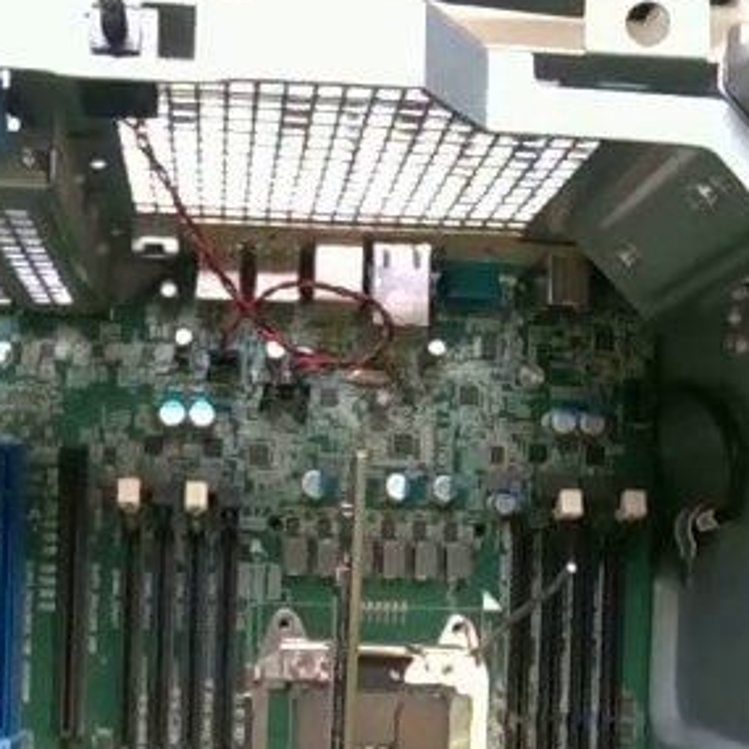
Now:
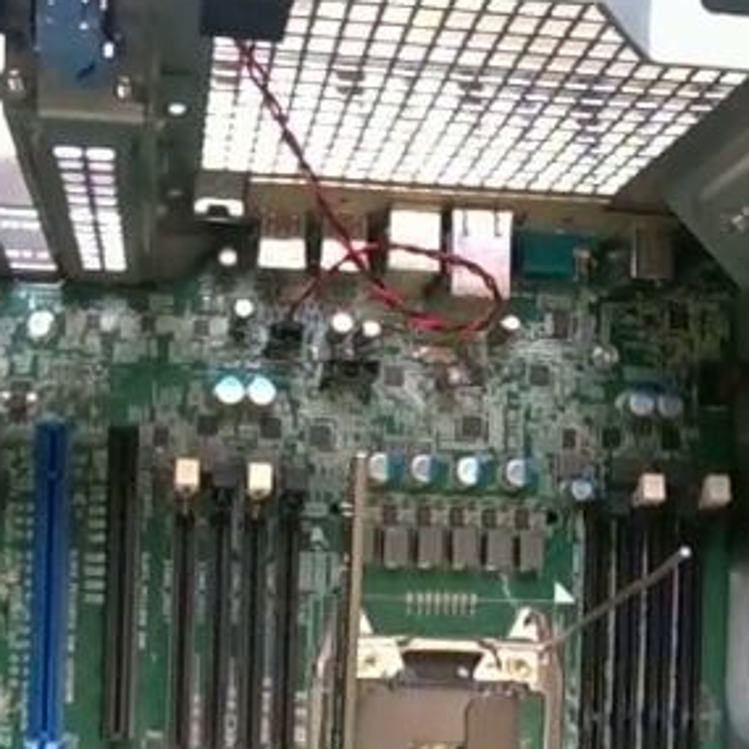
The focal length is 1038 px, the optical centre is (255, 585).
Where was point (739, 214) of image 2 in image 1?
[627, 251]
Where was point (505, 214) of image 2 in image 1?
[424, 247]
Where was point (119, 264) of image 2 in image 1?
[66, 298]
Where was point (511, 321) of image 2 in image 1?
[436, 346]
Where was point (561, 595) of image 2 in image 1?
[488, 603]
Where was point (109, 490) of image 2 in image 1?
[60, 505]
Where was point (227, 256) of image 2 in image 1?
[167, 288]
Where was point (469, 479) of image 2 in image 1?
[397, 495]
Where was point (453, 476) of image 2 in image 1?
[383, 492]
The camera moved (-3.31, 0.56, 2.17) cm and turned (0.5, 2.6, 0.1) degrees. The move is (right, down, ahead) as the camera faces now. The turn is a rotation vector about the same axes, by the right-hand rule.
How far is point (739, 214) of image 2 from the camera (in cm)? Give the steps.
In image 1: (627, 251)
Lens distortion: small
With the camera's turn undone = (627, 251) rotated by (-0.5, -2.6, -0.1) degrees = (573, 265)
Parallax in x = 573 - 739 = -166 px
Pixels from centre = 573 - 255 = 318 px
Depth = (focal length * move right - pixels from centre * move ahead) / parallax = (1038 * (-3.31) - 318 * 2.17) / (-166) = (-3435.78 - 690.06) / (-166) = -4125.84 / (-166) = 24.9 cm
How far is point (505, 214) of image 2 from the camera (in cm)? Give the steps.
In image 1: (424, 247)
Lens distortion: small
With the camera's turn undone = (424, 247) rotated by (-0.5, -2.6, -0.1) degrees = (375, 259)
Parallax in x = 375 - 505 = -130 px
Pixels from centre = 375 - 255 = 120 px
Depth = (focal length * move right - pixels from centre * move ahead) / parallax = (1038 * (-3.31) - 120 * 2.17) / (-130) = (-3435.78 - 260.4) / (-130) = -3696.18 / (-130) = 28.4 cm
